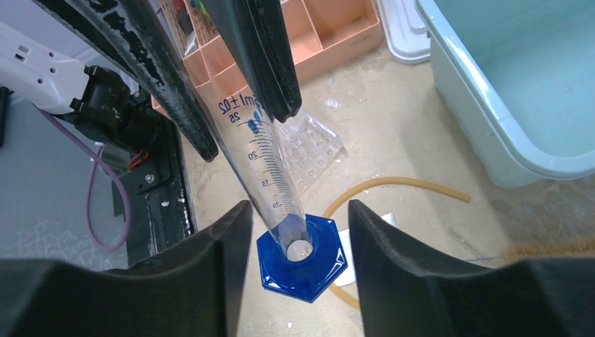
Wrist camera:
Getting the white lid at pixel (405,29) to the teal bin at pixel (513,54) means moving it which way on screen, right or left?
right
From the organizer at pixel (333,26), is the gripper toward the right or left edge of the image?
left
